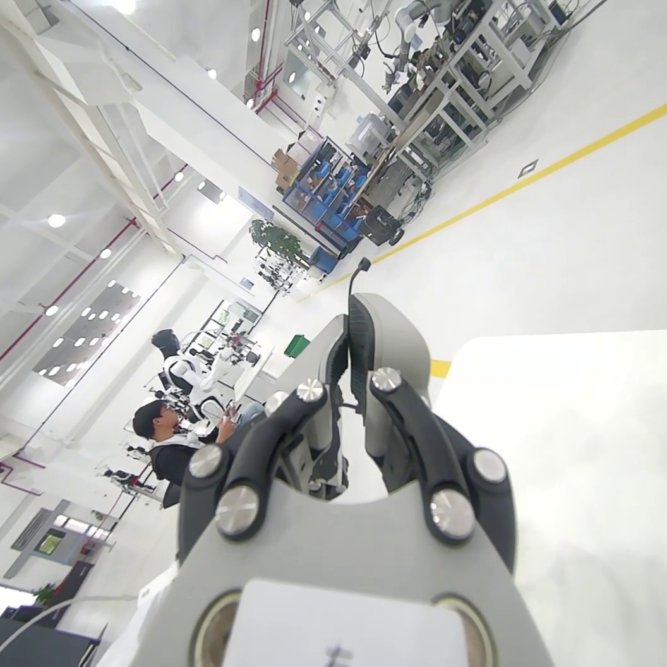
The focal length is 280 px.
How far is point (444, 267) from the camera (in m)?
2.247
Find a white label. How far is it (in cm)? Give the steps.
Pixel: (285, 624)
Edges: (235, 623), (461, 623)
Apparent size = 461 - 235 = 226 px
True size: about 3.6 cm
Depth = focal length * true size / apparent size = 280 * 3.6 / 226 = 4.5 cm
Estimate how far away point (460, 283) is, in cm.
193.1
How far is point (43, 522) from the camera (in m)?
4.718
